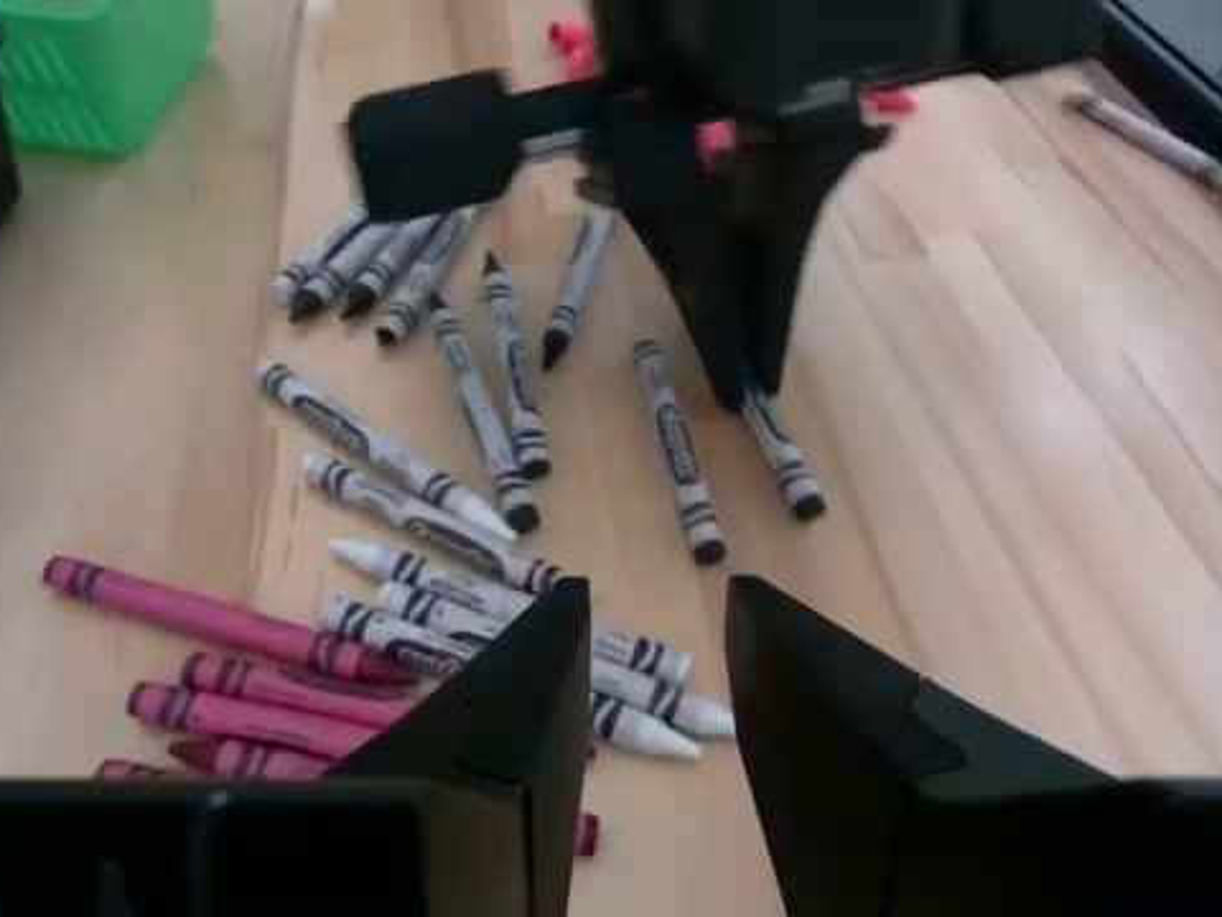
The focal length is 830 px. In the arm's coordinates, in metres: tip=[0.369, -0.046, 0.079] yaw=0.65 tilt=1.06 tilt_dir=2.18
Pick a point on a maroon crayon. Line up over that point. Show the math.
Maroon crayon: pixel (154, 602)
Going straight down, the gripper lands at: (606, 810)
Gap right in the picture: about -0.105 m
Gap up in the picture: about 0.040 m
Picture right, in the arm's axes = (cos(yaw), sin(yaw)) = (cos(0.65), sin(0.65)) = (0.796, 0.605)
Picture up, in the arm's axes = (-sin(yaw), cos(yaw)) = (-0.605, 0.796)
Move = gap right * picture right + gap up * picture up = -0.105 * (0.796, 0.605) + 0.040 * (-0.605, 0.796) = (-0.108, -0.032) m
Goal = tip + move = (0.369, -0.046) + (-0.108, -0.032) = (0.261, -0.078) m
Length of the move = sqrt((-0.108)^2 + (-0.032)^2) = 0.113 m
Lined up already (within 0.02 m)? 0.113 >= 0.02, so no
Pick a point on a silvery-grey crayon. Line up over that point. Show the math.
Silvery-grey crayon: pixel (698, 518)
Going straight down, the gripper lands at: (606, 810)
Gap right in the picture: about 0.023 m
Gap up in the picture: about 0.072 m
Picture right, in the arm's axes = (cos(yaw), sin(yaw)) = (cos(0.65), sin(0.65)) = (0.796, 0.605)
Picture up, in the arm's axes = (-sin(yaw), cos(yaw)) = (-0.605, 0.796)
Move = gap right * picture right + gap up * picture up = 0.023 * (0.796, 0.605) + 0.072 * (-0.605, 0.796) = (-0.025, 0.071) m
Goal = tip + move = (0.369, -0.046) + (-0.025, 0.071) = (0.344, 0.025) m
Length of the move = sqrt((-0.025)^2 + 0.071^2) = 0.075 m
Lined up already (within 0.02 m)? 0.075 >= 0.02, so no
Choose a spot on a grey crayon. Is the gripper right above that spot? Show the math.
Grey crayon: pixel (477, 406)
Going straight down, the gripper lands at: (606, 810)
Gap right in the picture: about -0.037 m
Gap up in the picture: about 0.105 m
Picture right, in the arm's axes = (cos(yaw), sin(yaw)) = (cos(0.65), sin(0.65)) = (0.796, 0.605)
Picture up, in the arm's axes = (-sin(yaw), cos(yaw)) = (-0.605, 0.796)
Move = gap right * picture right + gap up * picture up = -0.037 * (0.796, 0.605) + 0.105 * (-0.605, 0.796) = (-0.093, 0.061) m
Goal = tip + move = (0.369, -0.046) + (-0.093, 0.061) = (0.276, 0.015) m
Length of the move = sqrt((-0.093)^2 + 0.061^2) = 0.111 m
Lined up (within 0.02 m)? 0.111 >= 0.02, so no
